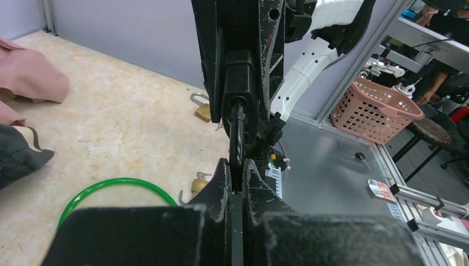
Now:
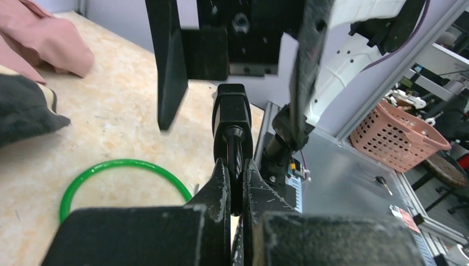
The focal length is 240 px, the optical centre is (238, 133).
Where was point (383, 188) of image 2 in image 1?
[362, 163]
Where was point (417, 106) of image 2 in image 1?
[396, 75]
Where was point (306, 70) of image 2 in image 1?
moved
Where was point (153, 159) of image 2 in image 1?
[138, 173]
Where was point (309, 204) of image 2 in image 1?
[289, 192]
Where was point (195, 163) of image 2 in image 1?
[178, 171]
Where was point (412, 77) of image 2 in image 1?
[383, 53]
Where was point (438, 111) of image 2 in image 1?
[417, 77]
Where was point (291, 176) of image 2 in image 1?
[271, 167]
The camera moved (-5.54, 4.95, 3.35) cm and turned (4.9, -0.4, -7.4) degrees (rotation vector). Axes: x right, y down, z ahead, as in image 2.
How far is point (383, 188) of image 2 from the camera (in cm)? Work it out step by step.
Match in image 1: (362, 163)
Lens distortion: small
With the camera's turn undone = (362, 163) rotated by (-4.9, 0.4, 7.4) degrees = (360, 201)
Parallax in x = 360 - 383 = -23 px
Pixels from centre = 360 - 238 = 122 px
Depth = (focal length × move right - pixels from centre × move ahead) / parallax = (240 × (-5.54) - 122 × 3.35) / (-23) = (-1329.6 - 408.7) / (-23) = -1738.3 / (-23) = 75.6 cm
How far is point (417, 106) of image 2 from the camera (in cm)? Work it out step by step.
Match in image 1: (396, 75)
Lens distortion: small
With the camera's turn undone = (396, 75) rotated by (-4.9, 0.4, 7.4) degrees = (401, 117)
Parallax in x = 401 - 417 = -16 px
Pixels from centre = 401 - 238 = 163 px
Depth = (focal length × move right - pixels from centre × move ahead) / parallax = (240 × (-5.54) - 163 × 3.35) / (-16) = (-1329.6 - 546.05) / (-16) = -1875.65 / (-16) = 117.2 cm
